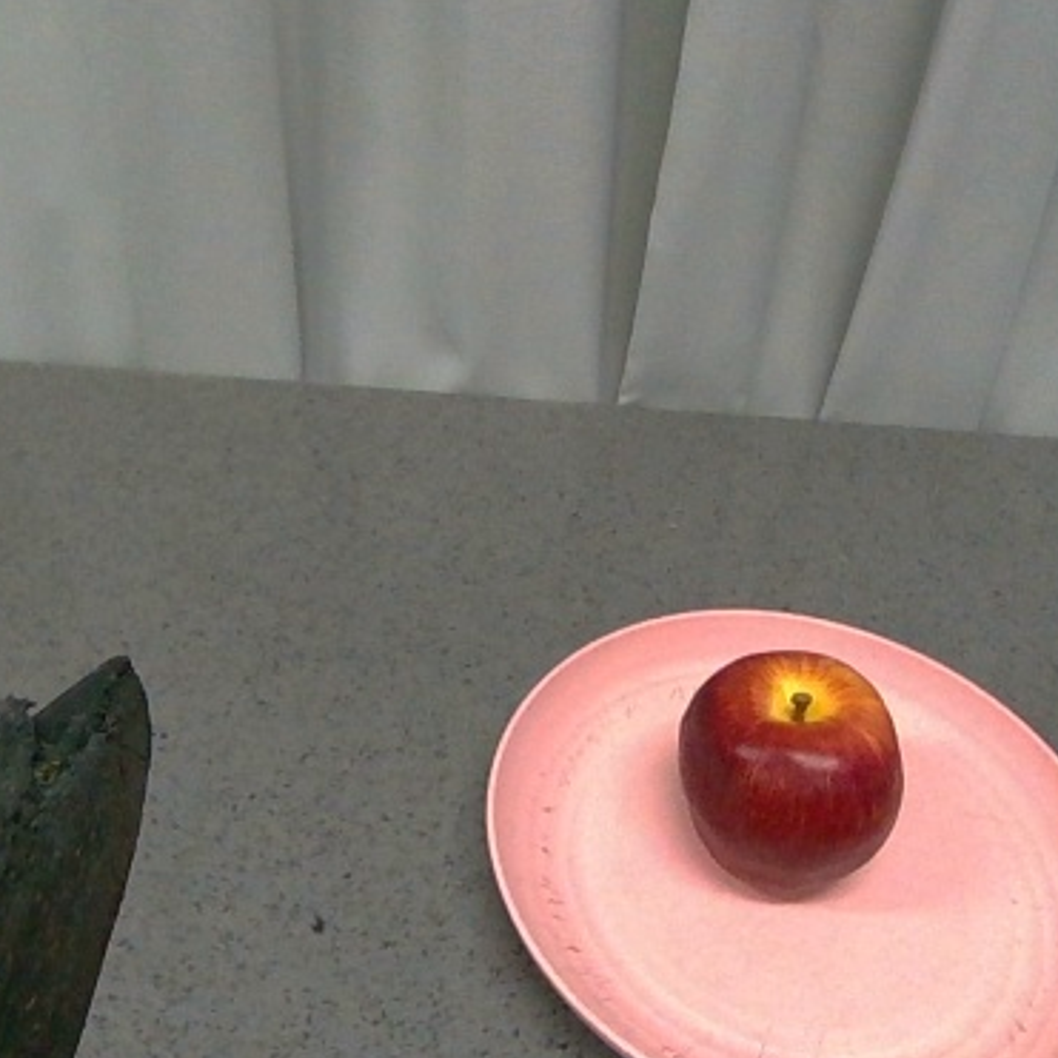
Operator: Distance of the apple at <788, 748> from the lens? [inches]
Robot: 14.8
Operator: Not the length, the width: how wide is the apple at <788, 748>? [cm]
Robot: 7.5
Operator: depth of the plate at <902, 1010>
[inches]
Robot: 14.7
